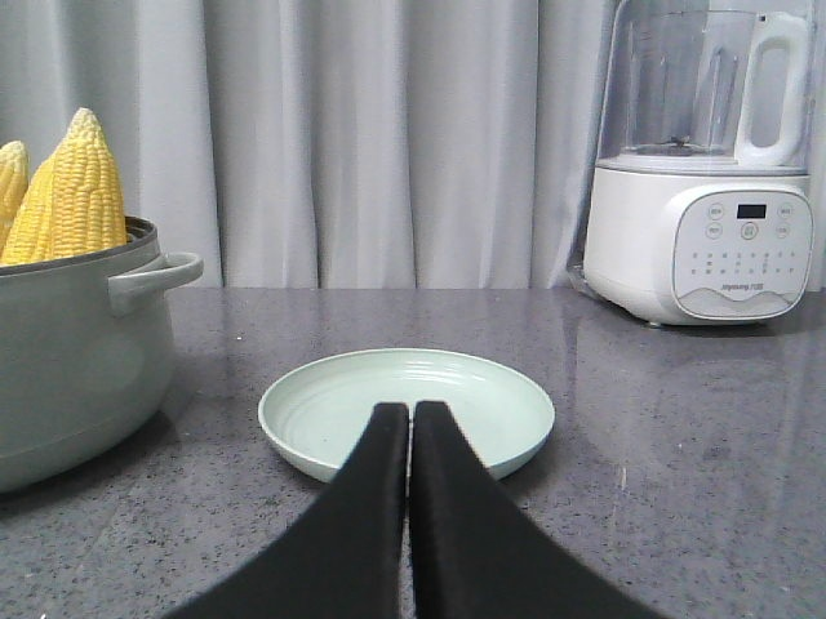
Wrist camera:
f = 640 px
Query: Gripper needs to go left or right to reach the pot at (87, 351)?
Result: left
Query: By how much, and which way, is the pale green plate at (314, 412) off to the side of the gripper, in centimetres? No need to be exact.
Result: left: 7 centimetres
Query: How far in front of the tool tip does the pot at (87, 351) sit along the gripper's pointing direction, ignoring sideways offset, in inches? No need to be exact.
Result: about 9 inches
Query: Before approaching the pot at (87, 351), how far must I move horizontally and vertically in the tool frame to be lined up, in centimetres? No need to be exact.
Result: left: 18 centimetres, down: 9 centimetres
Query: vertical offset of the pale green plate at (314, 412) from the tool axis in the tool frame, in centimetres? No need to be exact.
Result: down: 17 centimetres
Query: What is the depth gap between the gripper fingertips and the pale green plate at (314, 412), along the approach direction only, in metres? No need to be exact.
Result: about 0.29 metres
